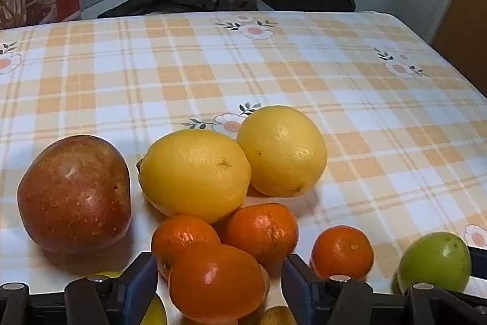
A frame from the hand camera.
> If y coordinates were measured upward from the bottom edge of the photo, which of the red apple or the mandarin at (218, 282) would have the larger y?
A) the mandarin B) the red apple
B
> Numbering the items starting from the image's right edge, which gets number 1, the red apple or the mandarin at (218, 282)?
A) the mandarin B) the red apple
A
> If I crop a thin strip at a time from the left side, which of the red apple or the mandarin at (218, 282) stays in the picture longer?
A) the mandarin B) the red apple
A
